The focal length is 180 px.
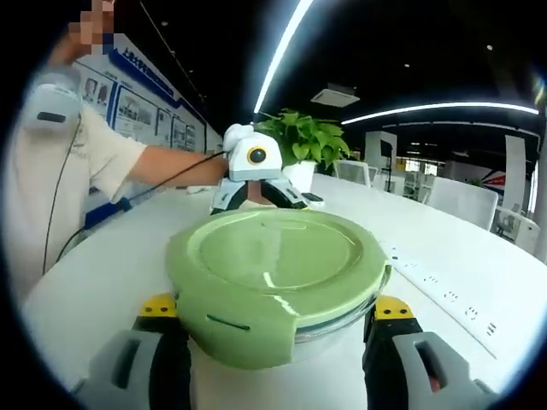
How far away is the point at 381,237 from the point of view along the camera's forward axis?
0.32 m

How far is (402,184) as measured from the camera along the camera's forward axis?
12.208 feet

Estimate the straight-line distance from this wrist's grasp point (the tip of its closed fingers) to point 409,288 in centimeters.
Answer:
15.9

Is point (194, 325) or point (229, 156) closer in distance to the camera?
point (194, 325)

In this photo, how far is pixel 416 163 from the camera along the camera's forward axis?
446.0cm

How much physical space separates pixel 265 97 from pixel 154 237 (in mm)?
5069

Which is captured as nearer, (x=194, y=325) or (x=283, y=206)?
(x=194, y=325)

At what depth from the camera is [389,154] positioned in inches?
132.66

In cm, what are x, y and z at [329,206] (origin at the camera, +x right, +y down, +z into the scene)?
(14.7, -1.6, 54.6)

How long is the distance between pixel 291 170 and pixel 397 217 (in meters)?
0.38

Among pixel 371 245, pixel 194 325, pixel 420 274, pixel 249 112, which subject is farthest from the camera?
pixel 249 112

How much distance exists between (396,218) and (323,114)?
5.38 m

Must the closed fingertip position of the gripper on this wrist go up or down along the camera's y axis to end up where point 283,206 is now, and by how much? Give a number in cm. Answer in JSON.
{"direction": "up", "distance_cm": 6.3}

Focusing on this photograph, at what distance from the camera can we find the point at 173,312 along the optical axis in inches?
2.93

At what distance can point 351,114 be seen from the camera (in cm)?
451.9

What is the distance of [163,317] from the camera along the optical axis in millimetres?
68

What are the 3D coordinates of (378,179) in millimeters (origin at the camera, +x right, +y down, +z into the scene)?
(2065, -678, 3463)

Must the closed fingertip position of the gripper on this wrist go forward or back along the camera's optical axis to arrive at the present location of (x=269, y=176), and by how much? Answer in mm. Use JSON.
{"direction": "forward", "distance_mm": 140}

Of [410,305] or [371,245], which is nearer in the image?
[371,245]

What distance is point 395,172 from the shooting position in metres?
4.36

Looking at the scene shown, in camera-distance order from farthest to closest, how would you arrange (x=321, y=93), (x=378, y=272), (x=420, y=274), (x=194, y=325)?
(x=321, y=93)
(x=420, y=274)
(x=378, y=272)
(x=194, y=325)

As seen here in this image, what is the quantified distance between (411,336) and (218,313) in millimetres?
86

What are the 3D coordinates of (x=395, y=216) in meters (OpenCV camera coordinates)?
(0.339, 0.015, 0.467)

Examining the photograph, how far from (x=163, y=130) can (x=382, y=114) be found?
5.23 metres

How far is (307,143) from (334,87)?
376.3 centimetres

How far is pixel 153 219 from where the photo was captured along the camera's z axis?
36.1cm

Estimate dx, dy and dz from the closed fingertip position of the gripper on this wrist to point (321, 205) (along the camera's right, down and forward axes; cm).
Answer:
(11.2, -7.4, 42.4)
